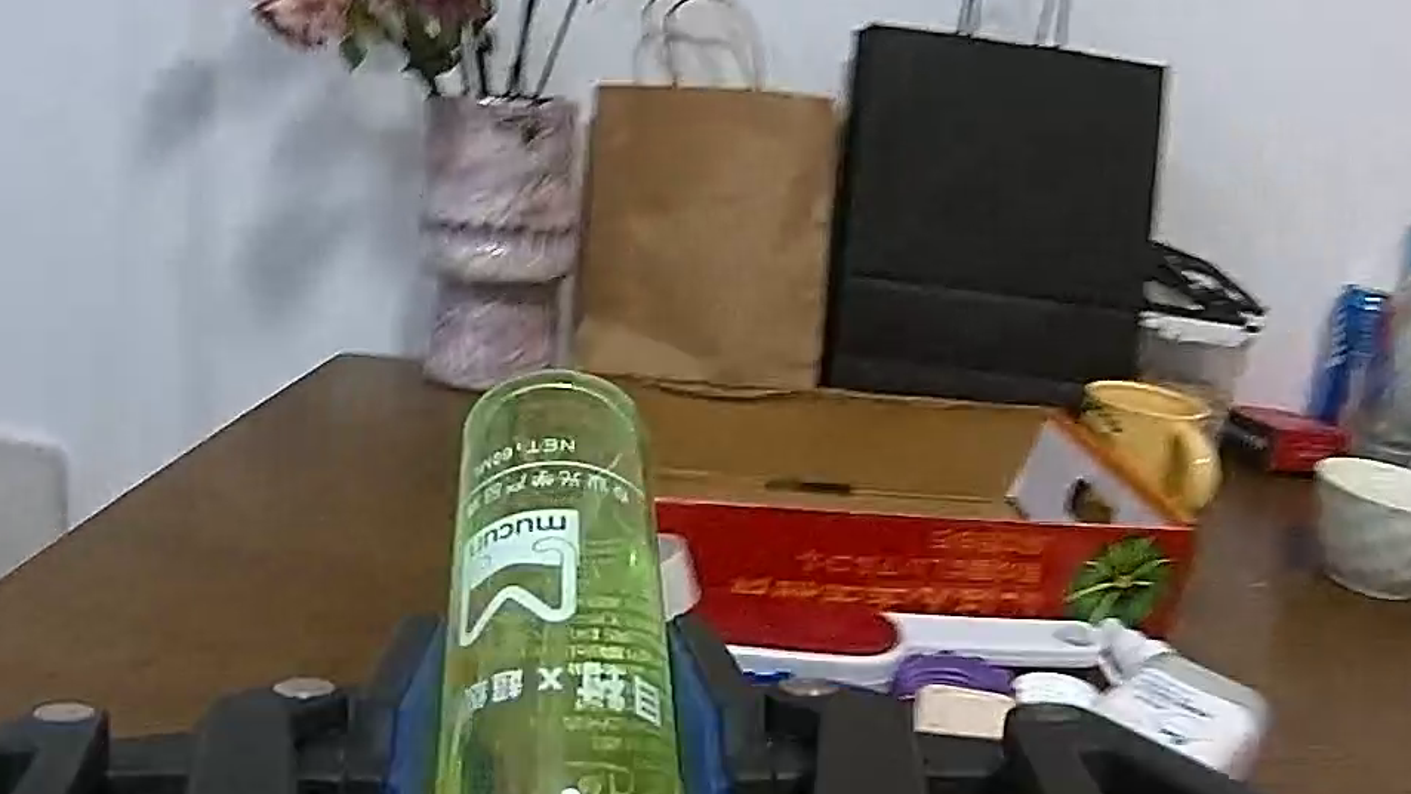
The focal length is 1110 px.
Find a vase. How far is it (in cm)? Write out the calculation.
Location: (504, 206)
Edges: (425, 242), (576, 242)
Size in the image = 576 - 425 = 151 px
Physical size: about 12.4 cm
Distance from the camera = focal length * physical size / size in the image = 1110 * 12.4 / 151 = 91.2 cm
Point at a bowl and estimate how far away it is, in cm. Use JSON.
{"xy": [1392, 528], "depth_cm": 54.3}
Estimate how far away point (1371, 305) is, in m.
0.819
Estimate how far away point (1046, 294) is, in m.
0.817
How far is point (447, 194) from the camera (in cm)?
88.0
